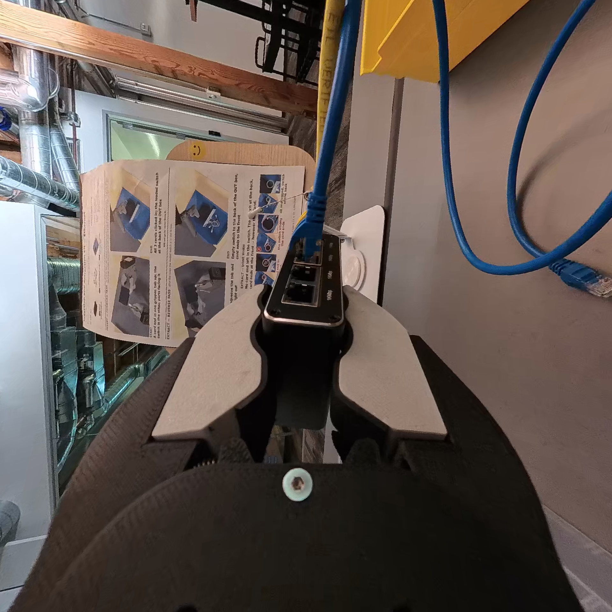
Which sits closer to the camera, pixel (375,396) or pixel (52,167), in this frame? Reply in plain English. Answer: Should be pixel (375,396).
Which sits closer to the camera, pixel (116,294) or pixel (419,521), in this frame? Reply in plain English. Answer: Should be pixel (419,521).
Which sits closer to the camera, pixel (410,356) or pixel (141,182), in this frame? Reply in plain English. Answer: Should be pixel (410,356).
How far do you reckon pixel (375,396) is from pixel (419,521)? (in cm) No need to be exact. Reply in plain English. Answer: Around 3 cm.
